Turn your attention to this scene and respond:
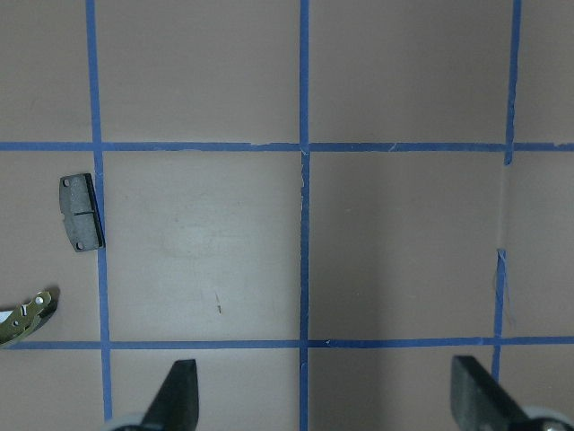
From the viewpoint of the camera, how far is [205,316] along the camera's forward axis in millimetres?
505

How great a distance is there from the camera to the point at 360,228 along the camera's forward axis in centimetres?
49.8

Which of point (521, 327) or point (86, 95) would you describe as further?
point (521, 327)

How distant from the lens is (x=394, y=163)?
1.610ft

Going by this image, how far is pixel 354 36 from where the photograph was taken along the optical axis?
474mm

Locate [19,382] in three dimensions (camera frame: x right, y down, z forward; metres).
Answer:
(-0.331, 0.202, 0.507)

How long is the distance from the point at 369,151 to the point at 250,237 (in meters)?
0.17

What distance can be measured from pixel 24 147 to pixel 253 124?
26.5 centimetres

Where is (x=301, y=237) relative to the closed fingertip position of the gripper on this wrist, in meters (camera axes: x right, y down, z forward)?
(0.002, -0.033, 0.337)

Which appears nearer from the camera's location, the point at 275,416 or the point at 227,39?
the point at 227,39

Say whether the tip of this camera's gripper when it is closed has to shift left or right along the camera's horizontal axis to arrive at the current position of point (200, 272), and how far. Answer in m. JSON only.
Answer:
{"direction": "left", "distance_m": 0.119}

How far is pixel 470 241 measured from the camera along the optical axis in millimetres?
504

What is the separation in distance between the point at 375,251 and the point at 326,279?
6.8 cm

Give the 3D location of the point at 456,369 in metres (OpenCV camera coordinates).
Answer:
(0.056, 0.051, 0.140)

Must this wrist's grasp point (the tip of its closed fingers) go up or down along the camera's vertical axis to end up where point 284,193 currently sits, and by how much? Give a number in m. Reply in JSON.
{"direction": "up", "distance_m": 0.085}

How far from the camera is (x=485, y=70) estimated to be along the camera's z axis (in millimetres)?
482

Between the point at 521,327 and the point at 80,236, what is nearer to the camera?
the point at 80,236

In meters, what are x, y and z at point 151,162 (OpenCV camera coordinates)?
(-0.161, -0.063, 0.484)

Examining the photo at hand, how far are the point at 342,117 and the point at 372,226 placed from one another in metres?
0.13

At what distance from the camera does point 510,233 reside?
504 mm

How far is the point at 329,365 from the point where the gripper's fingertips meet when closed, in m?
0.38

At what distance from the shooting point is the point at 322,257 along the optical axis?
0.50m

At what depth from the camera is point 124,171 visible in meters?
0.48

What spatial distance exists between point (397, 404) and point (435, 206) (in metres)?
0.25

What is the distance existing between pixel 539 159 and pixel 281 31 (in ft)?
1.11
